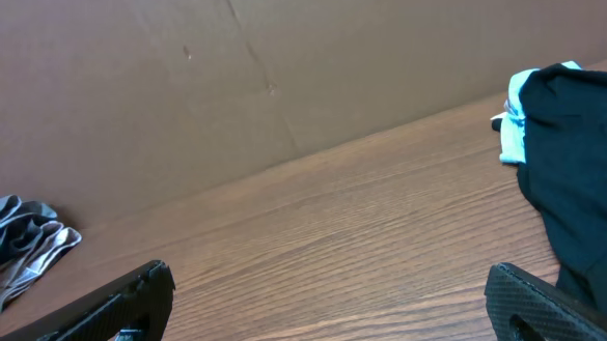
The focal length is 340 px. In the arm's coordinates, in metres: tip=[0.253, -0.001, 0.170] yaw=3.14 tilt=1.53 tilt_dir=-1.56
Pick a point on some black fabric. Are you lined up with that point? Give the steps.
Black fabric: pixel (591, 172)
Where the gripper would land, going straight down: below the picture
Gap right in the picture: about 0.204 m
Gap up in the picture: about 0.204 m
Picture right, in the arm's axes = (cos(yaw), sin(yaw)) = (cos(3.14), sin(3.14)) = (-1.000, 0.002)
Picture up, in the arm's axes = (-sin(yaw), cos(yaw)) = (-0.002, -1.000)
Move = gap right * picture right + gap up * picture up = 0.204 * (-1.000, 0.002) + 0.204 * (-0.002, -1.000) = (-0.204, -0.204) m
New position = tip + move = (0.253, -0.001) + (-0.204, -0.204) = (0.049, -0.205) m
Length of the move = sqrt((-0.204)^2 + (-0.204)^2) = 0.288 m
Lined up (within 0.02 m)? 0.288 >= 0.02, so no
